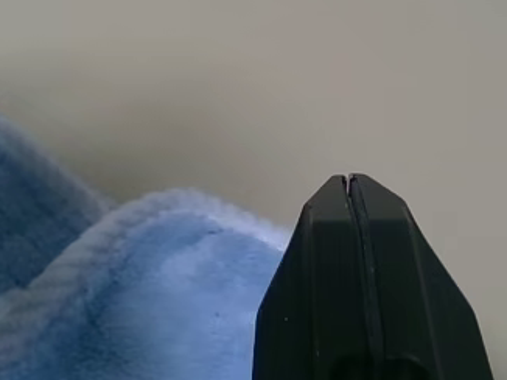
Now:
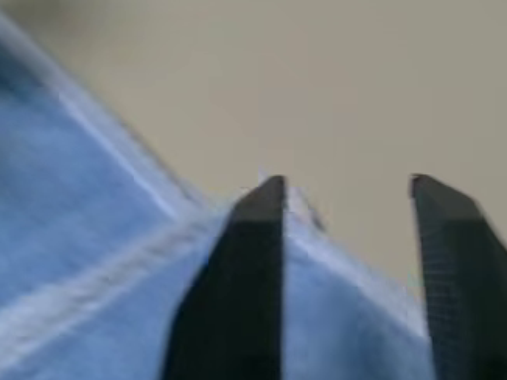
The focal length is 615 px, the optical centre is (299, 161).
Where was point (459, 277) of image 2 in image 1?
on the gripper
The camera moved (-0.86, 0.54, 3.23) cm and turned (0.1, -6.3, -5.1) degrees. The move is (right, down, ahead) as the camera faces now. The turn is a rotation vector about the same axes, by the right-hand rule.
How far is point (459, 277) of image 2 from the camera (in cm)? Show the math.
In image 1: it moves with the camera, so can't triangulate
Estimated depth ≈ 9.7 cm
